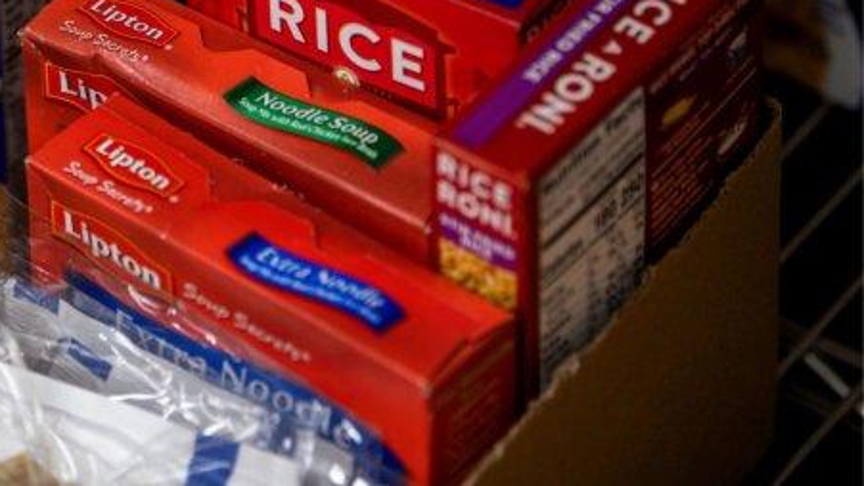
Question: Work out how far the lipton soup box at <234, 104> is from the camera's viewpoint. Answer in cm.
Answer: approximately 122cm

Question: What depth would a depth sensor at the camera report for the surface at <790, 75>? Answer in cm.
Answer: approximately 152cm

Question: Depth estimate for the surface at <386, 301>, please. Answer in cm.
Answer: approximately 116cm

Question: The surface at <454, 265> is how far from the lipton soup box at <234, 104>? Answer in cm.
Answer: approximately 9cm

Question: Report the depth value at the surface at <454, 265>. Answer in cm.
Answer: approximately 117cm

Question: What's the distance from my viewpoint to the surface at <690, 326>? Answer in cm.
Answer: approximately 125cm

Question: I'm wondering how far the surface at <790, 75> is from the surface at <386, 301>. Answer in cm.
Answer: approximately 39cm

